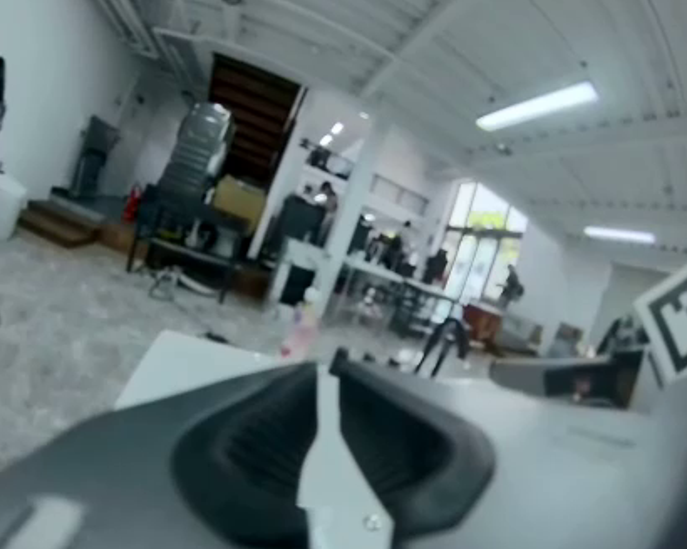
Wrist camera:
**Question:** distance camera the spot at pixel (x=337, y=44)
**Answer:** ~191 centimeters.

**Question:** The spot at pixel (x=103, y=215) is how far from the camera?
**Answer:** ~209 centimeters.

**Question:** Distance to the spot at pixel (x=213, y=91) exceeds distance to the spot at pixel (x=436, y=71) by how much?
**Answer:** ~73 centimeters.

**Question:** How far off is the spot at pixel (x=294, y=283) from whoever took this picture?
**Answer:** ~241 centimeters.

